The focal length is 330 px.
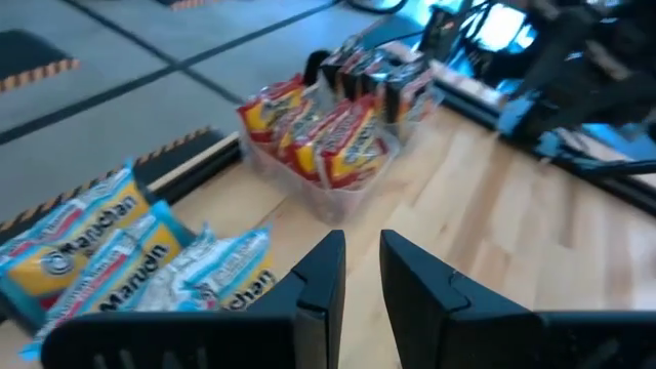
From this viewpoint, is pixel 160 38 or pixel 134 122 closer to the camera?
pixel 134 122

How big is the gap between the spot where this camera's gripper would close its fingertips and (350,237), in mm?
339

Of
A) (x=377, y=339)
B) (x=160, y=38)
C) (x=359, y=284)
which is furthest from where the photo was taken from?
(x=160, y=38)

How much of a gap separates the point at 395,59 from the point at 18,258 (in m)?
0.56

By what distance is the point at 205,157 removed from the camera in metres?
0.46

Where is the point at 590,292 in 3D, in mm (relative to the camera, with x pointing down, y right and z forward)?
(151, 372, 470)

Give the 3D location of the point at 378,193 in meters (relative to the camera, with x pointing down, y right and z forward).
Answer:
(0.009, 0.073, 0.513)

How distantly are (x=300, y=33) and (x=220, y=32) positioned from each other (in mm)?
634

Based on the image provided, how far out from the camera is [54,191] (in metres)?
1.27

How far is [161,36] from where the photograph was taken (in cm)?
217.0

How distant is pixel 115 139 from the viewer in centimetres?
151.0

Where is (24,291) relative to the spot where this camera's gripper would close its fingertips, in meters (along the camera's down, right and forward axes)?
(0.055, -0.228, 0.123)

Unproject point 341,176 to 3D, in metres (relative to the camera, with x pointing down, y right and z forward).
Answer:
(-0.013, 0.013, 0.400)

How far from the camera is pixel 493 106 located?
2.481ft

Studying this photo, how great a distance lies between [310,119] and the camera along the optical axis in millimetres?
466

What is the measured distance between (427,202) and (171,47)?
218.1 cm

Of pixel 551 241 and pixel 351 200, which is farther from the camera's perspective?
pixel 551 241

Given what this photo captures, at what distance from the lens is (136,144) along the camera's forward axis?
1517mm

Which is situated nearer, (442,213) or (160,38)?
(442,213)

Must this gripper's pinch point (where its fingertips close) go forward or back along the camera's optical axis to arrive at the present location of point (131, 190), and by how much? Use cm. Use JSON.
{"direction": "forward", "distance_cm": 19.3}

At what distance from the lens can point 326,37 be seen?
2744mm

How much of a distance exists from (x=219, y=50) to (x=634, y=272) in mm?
2347

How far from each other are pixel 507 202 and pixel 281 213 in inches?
15.29

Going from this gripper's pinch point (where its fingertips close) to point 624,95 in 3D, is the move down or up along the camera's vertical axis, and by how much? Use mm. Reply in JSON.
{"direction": "up", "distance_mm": 91}

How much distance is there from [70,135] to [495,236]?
5.696 feet

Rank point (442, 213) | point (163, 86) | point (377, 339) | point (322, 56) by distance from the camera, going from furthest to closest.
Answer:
point (163, 86) > point (322, 56) > point (442, 213) > point (377, 339)

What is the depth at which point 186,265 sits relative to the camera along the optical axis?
0.758 ft
